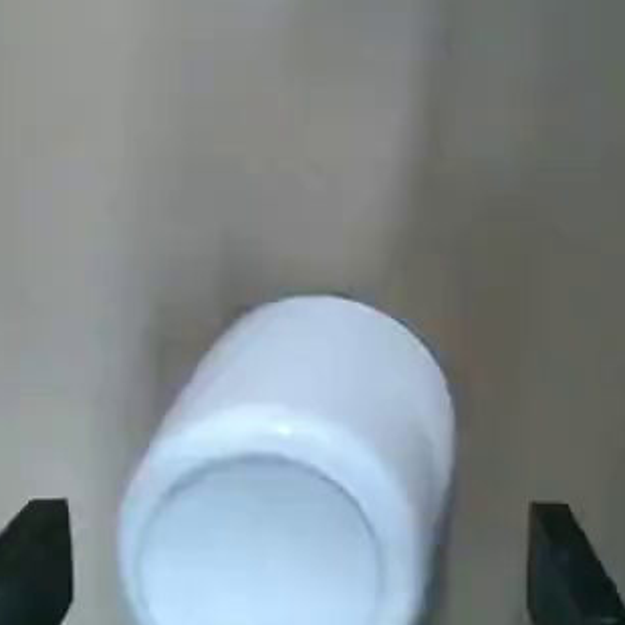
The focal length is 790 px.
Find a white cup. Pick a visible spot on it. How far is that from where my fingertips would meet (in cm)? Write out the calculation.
Where the fingertips would meet: pixel (304, 519), depth: about 15.6 cm
White cup: pixel (283, 511), depth: about 13.4 cm
Ahead = object depth - fingertip depth = 13.4 - 15.6 = -2.2 cm
Right of the fingertips: about -0.3 cm
Down from the fingertips: about -0.8 cm
Straight-line distance = sqrt(ahead^2 + right^2 + down^2) = sqrt((-2.2)^2 + (-0.3)^2 + (-0.8)^2) = 2.4 cm
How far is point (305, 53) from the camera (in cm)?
21.5
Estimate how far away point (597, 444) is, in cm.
21.8
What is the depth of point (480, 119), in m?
0.213
